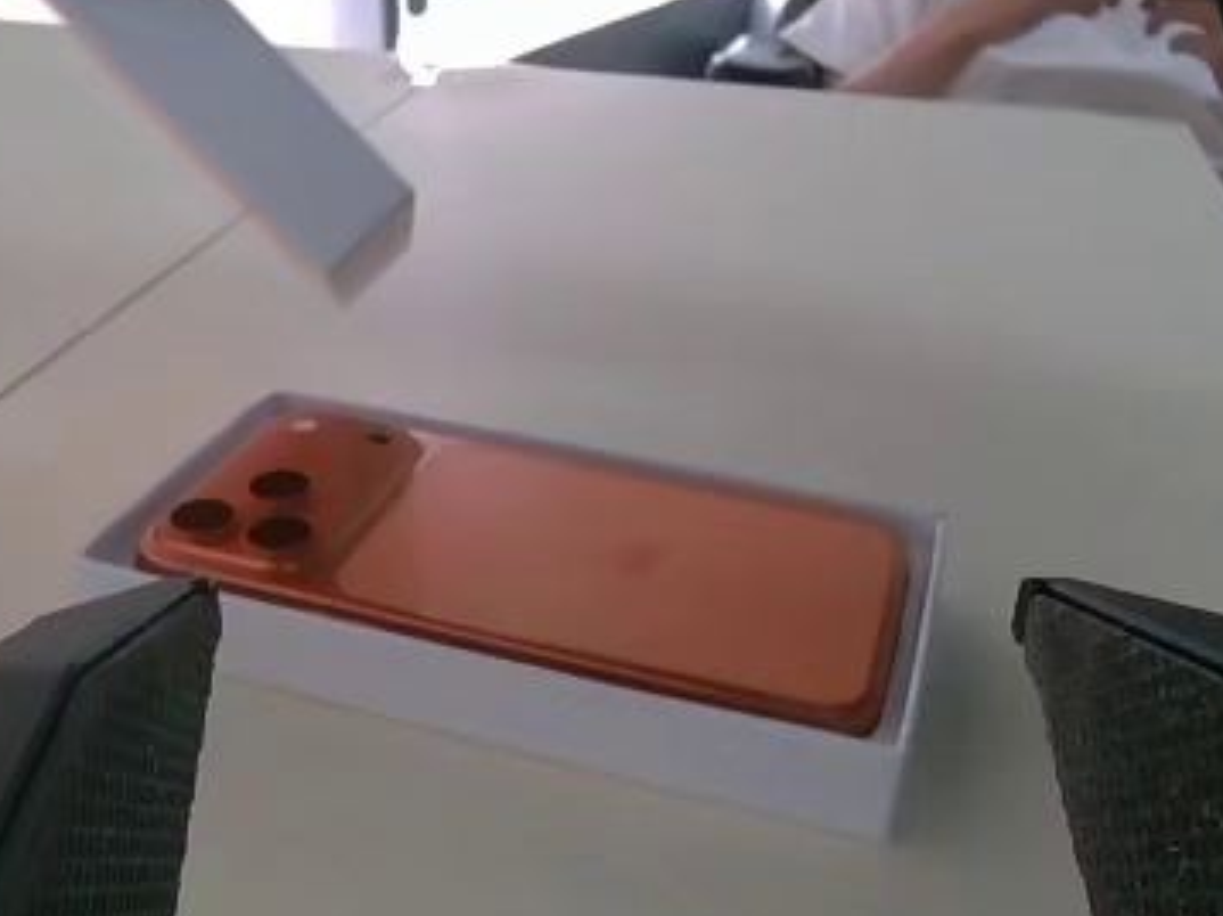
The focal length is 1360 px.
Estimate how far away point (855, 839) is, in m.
0.248
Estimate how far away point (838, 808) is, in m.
0.248
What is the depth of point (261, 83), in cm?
27.4
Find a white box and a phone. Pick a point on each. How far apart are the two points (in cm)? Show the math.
White box: at (825, 780), depth ≈ 24.8 cm
Phone: at (681, 586), depth ≈ 28.4 cm
Gap across the image ≈ 4.0 cm
Depth gap = 28.4 − 24.8 = 3.6 cm
Distance = √(gap across the image² + depth gap²) = √(4.0² + 3.6²) = 5.4 cm
